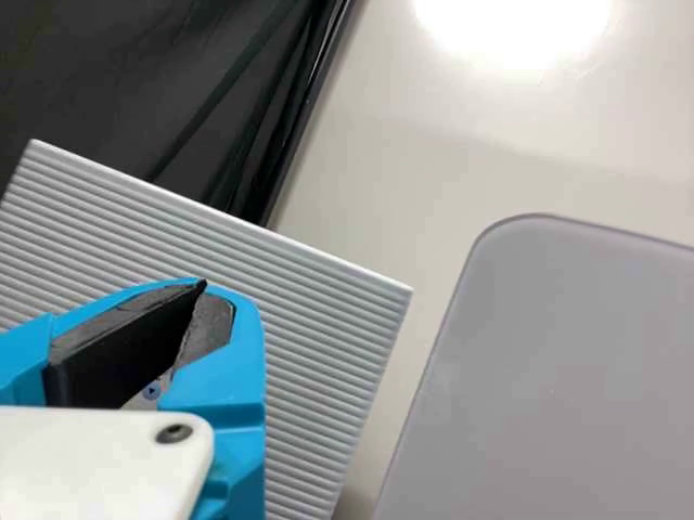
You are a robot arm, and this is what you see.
Query: Compute the depth of the ribbed door at pixel <316, 326> in camera coordinates. Use m.
Result: Around 0.392m
Query: Depth to the surface at <625, 386>, please. Use m.
Result: Around 0.273m
Query: distance camera the surface at <569, 236>
Use m.
Result: Around 0.292m
Query: how far away is the surface at <625, 386> from the ribbed door at pixel <316, 326>
Use m.
Result: Around 0.216m
Query: closer to camera: the surface at <480, 133> or the surface at <528, 294>?
Result: The surface at <528, 294>
